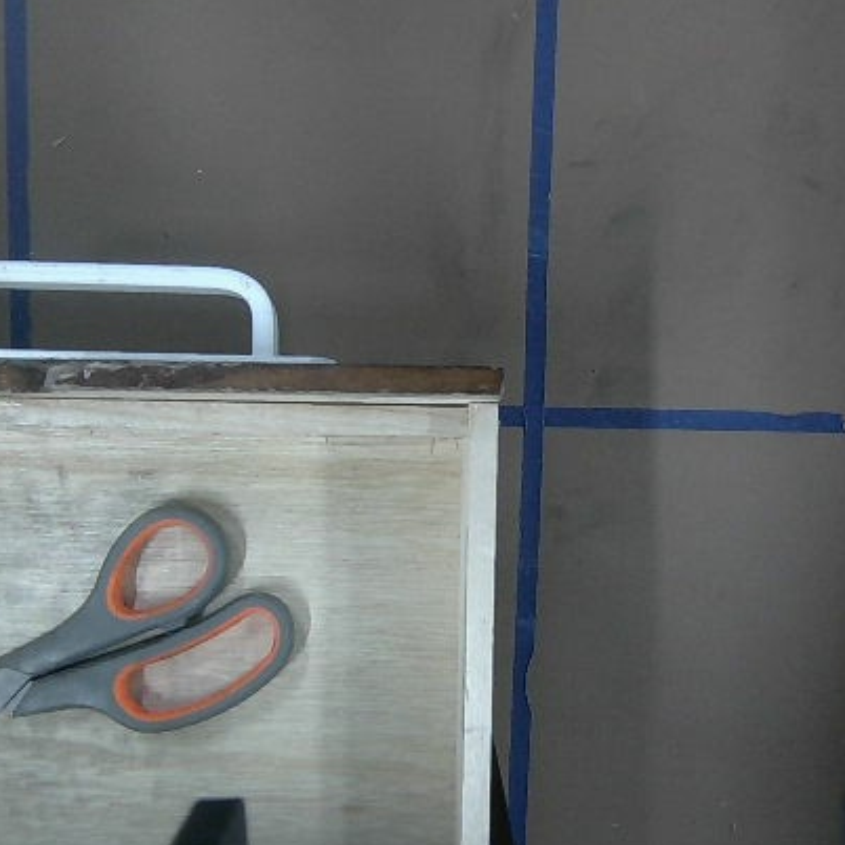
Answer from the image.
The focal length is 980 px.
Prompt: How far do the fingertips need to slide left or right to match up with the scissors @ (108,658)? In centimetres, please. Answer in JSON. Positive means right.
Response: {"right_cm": -14}

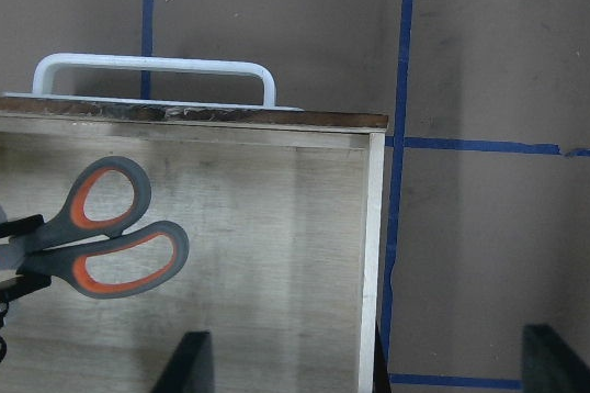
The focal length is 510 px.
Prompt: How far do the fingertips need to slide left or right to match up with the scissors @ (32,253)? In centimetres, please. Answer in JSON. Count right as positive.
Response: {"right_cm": -19}

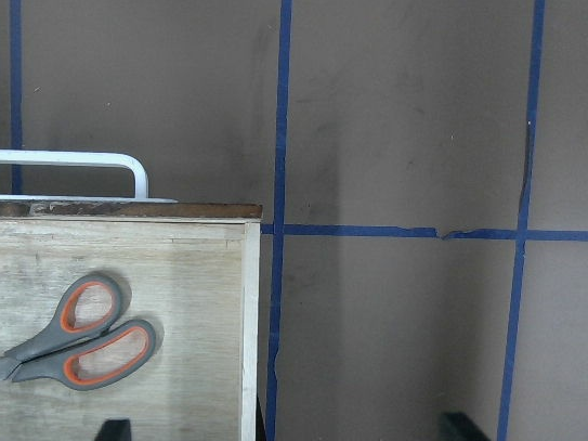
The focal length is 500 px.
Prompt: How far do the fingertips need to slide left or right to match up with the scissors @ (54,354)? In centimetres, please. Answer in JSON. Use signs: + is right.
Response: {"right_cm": -15}

